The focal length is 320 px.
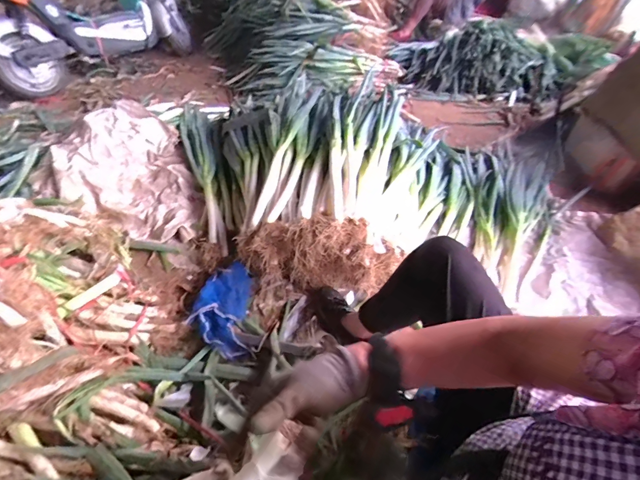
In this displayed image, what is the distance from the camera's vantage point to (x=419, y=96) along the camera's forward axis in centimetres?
194.0

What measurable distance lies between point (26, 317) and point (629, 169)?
1844 millimetres

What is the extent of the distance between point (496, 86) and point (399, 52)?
68.2cm

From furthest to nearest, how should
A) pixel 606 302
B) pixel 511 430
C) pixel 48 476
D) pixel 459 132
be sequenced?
1. pixel 459 132
2. pixel 606 302
3. pixel 48 476
4. pixel 511 430

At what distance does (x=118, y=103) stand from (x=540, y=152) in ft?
6.203

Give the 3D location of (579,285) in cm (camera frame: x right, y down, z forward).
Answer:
(81.3, 14.2, 99.4)

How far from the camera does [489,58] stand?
194.4 cm

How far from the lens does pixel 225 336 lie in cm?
84.5

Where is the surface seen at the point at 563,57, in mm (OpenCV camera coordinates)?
(1484, -1111, 1933)

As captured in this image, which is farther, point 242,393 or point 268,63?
point 268,63

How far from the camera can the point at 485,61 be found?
192.7cm

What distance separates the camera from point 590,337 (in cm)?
26.0

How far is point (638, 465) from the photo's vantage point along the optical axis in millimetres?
186

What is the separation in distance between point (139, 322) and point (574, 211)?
151.8 centimetres

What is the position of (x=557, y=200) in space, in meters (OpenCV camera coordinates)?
(0.942, -0.155, 1.256)

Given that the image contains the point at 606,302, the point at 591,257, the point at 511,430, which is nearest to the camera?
the point at 511,430

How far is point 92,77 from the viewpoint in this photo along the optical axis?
80.89 inches

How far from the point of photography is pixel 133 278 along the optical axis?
2.900 feet

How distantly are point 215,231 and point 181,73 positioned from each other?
152.8 centimetres

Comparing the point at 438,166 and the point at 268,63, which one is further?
the point at 268,63

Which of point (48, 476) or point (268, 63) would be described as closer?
point (48, 476)

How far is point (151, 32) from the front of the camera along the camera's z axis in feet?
6.513

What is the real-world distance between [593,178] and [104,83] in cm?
259.2
